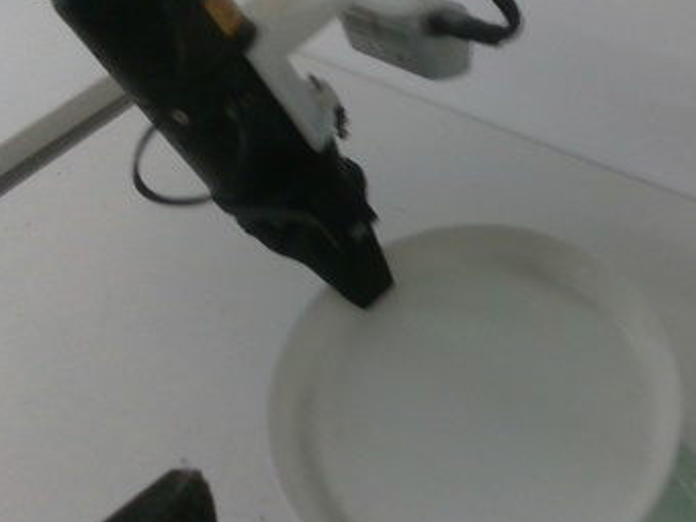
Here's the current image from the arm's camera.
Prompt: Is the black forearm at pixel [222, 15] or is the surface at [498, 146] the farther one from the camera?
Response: surface at [498, 146]

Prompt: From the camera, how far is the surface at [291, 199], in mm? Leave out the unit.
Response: 390

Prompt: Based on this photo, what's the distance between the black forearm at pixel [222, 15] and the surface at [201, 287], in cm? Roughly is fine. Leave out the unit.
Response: 33

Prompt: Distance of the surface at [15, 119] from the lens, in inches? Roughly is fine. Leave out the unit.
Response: 33

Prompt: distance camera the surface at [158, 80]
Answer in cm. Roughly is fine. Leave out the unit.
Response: 35

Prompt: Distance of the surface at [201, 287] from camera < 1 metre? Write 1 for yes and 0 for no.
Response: 1

